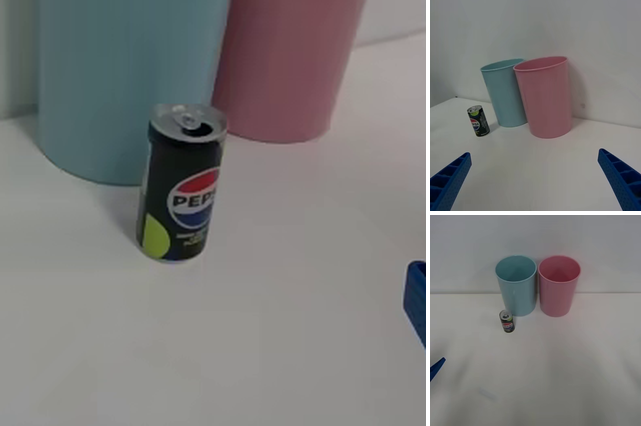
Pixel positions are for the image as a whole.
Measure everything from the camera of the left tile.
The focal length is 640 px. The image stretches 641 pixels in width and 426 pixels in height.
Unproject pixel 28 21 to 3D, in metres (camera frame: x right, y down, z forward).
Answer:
(-0.164, -0.169, 0.539)

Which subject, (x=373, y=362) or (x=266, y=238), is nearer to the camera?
(x=373, y=362)

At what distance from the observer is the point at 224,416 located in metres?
0.36

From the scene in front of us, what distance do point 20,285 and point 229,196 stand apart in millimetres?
191

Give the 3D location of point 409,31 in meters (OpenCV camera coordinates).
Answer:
(0.285, -0.264, 0.913)

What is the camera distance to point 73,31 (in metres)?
0.45

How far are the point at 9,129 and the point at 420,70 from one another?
0.53 m

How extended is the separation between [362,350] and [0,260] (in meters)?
0.24

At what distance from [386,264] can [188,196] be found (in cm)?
16.2

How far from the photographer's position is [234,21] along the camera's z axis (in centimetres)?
54.8

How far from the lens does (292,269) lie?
0.47 meters

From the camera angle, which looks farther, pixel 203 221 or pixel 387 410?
pixel 203 221

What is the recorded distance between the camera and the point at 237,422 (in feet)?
1.17

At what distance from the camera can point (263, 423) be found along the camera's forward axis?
14.12 inches

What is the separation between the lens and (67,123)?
1.641ft

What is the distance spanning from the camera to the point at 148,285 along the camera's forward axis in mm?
436
